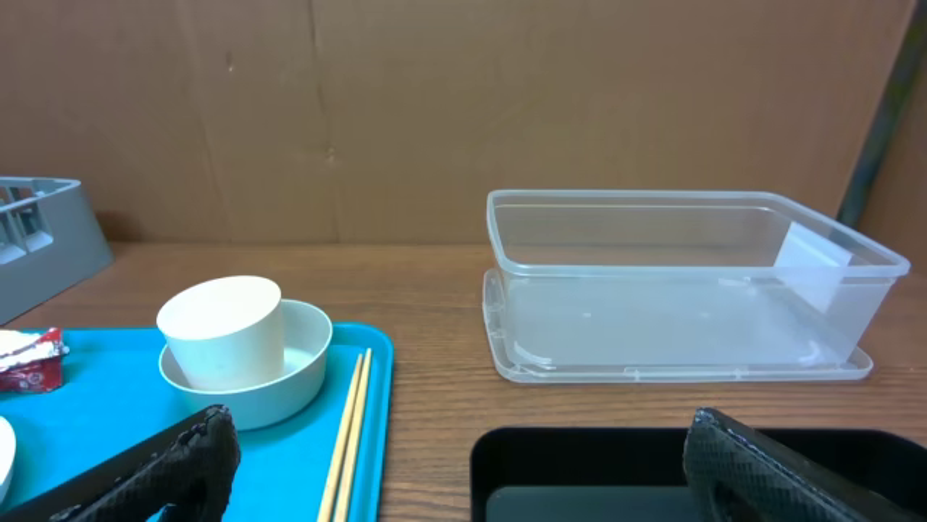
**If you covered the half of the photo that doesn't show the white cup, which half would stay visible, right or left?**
left

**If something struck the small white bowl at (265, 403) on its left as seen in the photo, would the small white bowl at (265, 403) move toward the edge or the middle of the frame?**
the middle

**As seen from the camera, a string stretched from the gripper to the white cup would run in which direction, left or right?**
left

